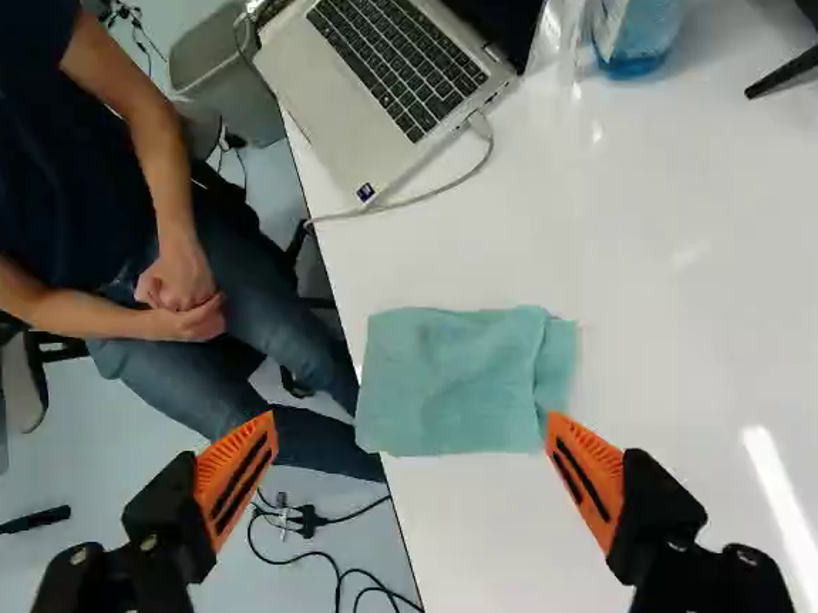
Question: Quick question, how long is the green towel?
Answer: Roughly 0.196 metres

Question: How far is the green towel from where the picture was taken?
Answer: Roughly 0.296 metres

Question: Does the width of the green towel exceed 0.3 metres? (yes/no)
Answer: No

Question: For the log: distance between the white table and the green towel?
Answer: Roughly 0.233 metres

